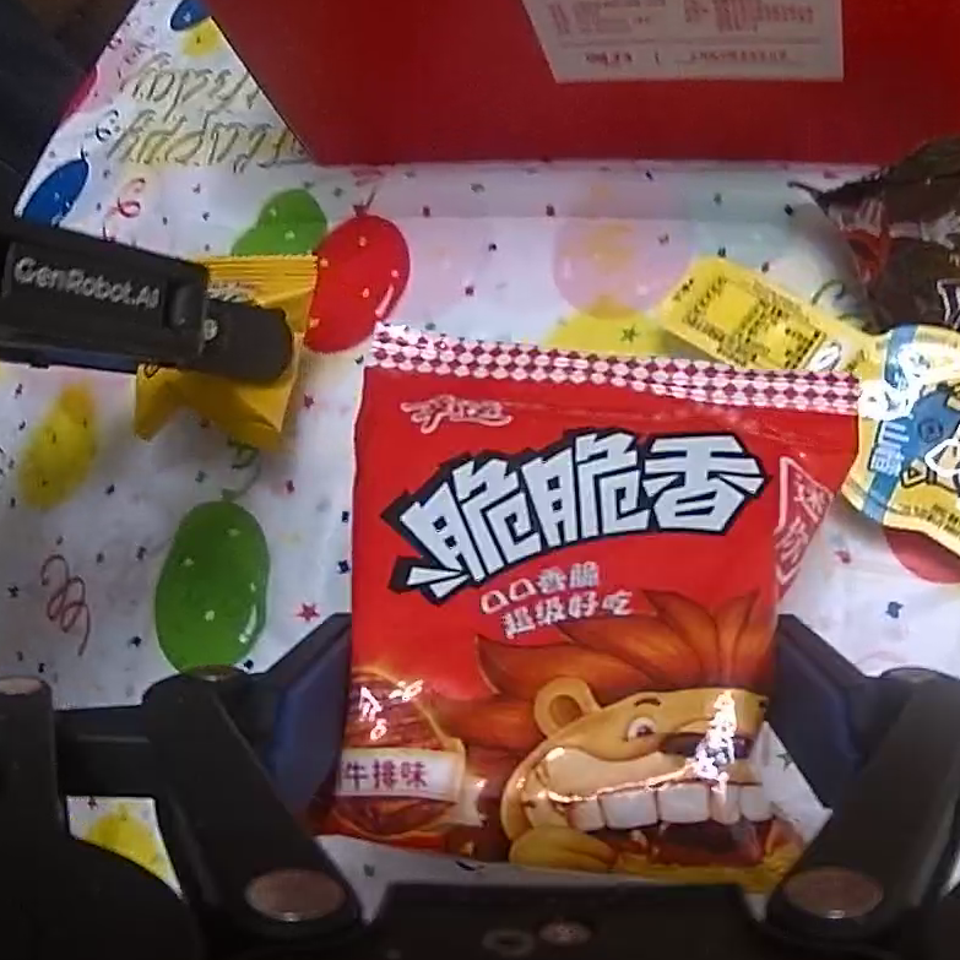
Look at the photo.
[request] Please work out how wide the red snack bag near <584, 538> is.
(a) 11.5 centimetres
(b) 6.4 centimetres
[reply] b
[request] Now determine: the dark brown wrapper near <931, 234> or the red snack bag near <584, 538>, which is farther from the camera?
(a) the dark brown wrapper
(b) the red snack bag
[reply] a
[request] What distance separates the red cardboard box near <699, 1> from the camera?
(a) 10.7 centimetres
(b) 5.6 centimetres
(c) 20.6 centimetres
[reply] c
